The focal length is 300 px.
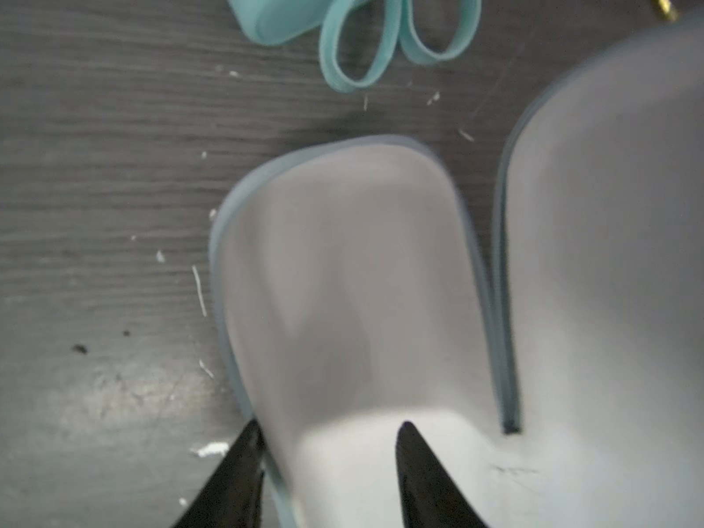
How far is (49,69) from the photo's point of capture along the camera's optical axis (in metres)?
0.077

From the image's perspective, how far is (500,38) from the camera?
0.348 ft

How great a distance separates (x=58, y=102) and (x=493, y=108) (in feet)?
0.447

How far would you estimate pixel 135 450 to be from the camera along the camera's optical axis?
0.098 metres

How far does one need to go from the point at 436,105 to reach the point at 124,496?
0.168m

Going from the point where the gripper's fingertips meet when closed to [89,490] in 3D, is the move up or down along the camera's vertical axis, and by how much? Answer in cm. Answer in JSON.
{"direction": "down", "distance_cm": 2.1}

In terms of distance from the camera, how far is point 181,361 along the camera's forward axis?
9.7 centimetres

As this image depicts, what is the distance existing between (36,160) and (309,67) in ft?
0.270

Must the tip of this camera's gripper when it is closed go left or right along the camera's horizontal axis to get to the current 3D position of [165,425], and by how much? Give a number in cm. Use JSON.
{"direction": "left", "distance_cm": 6.2}

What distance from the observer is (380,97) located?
3.91 inches

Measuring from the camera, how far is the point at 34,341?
8.6cm

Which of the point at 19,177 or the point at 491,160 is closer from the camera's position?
the point at 19,177

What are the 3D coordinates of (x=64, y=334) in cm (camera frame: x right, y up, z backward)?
(-8.9, -2.0, -8.8)

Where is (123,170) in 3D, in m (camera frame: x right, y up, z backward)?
(-0.068, 0.026, -0.085)

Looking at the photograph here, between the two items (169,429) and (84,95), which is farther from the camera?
(169,429)

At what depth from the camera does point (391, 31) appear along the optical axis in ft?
0.307

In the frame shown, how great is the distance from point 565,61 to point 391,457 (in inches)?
6.11

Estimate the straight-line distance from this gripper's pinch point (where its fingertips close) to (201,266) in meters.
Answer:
0.068

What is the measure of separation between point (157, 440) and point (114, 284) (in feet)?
0.174

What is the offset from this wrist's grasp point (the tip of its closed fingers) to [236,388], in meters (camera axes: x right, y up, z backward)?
(-0.038, 0.010, -0.008)

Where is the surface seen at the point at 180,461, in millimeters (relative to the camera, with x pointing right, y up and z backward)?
(-62, -66, -103)

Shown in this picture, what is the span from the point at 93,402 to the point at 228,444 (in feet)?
0.150

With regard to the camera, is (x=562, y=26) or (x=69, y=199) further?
(x=562, y=26)

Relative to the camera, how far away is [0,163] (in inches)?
3.05

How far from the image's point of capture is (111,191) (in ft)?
0.279
